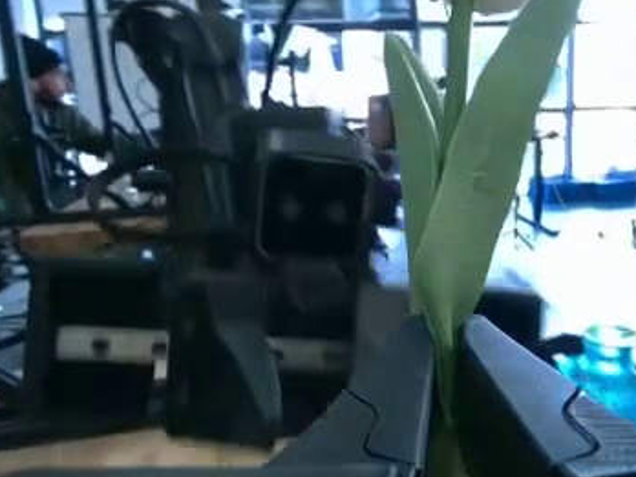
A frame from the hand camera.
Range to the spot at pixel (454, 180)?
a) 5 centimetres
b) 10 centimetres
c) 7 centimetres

b

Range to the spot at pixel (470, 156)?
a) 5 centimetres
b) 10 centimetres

b

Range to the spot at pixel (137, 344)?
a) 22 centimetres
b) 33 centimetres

a

